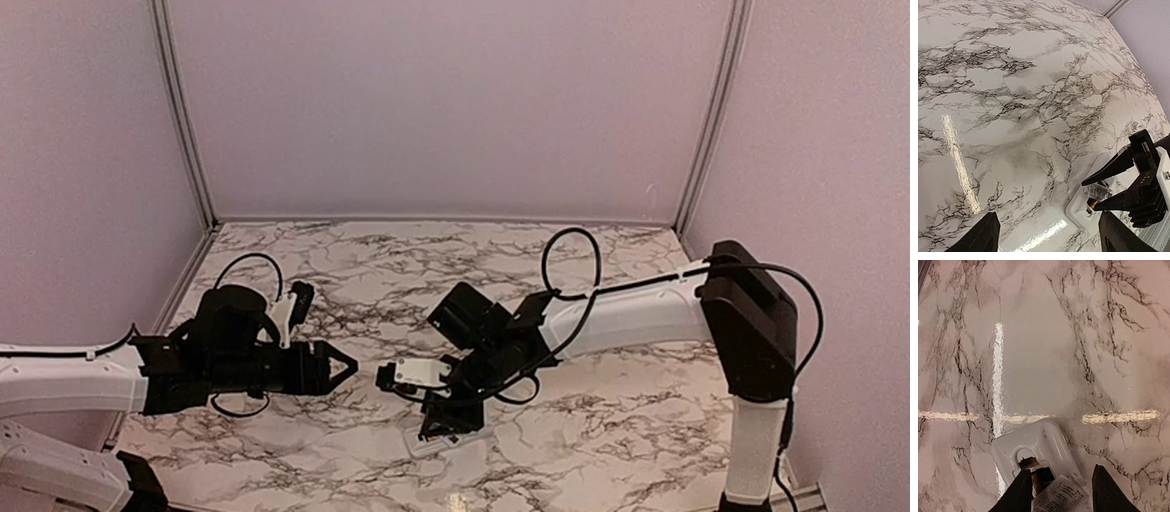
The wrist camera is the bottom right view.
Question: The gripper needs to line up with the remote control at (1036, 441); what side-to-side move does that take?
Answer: Roughly 1.5 centimeters to the left for the remote control at (1036, 441).

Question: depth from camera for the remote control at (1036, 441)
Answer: Looks like 10.3 centimeters.

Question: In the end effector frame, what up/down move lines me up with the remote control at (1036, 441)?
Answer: It's 1.2 centimeters up.

